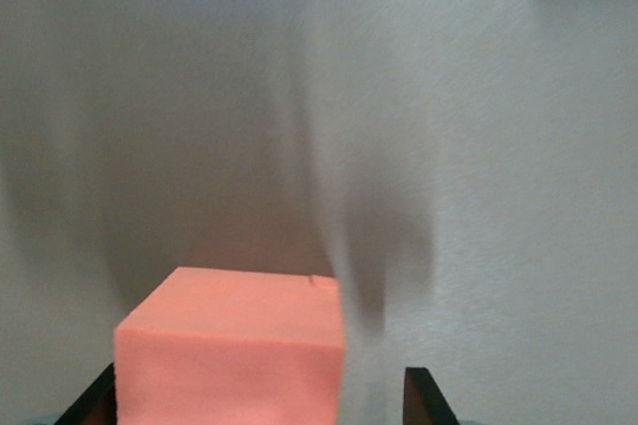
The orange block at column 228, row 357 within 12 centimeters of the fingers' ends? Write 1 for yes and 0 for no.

1

